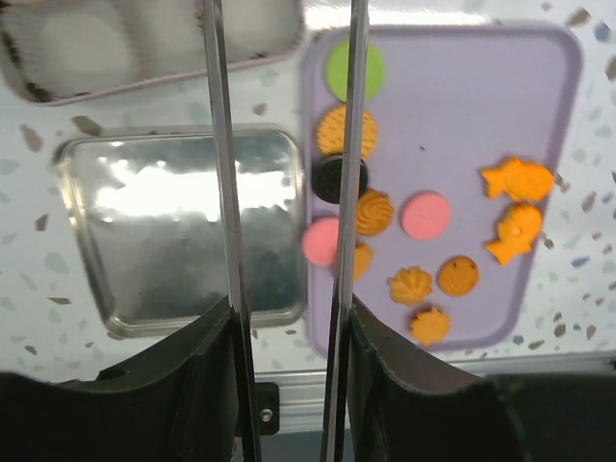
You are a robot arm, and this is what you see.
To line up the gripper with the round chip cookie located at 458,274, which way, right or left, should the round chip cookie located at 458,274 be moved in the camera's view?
Left.
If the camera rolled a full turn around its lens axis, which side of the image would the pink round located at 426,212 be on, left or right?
Right.
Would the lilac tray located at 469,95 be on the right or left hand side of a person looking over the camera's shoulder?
Right.
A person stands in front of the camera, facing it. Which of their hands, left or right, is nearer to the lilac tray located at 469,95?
Left.
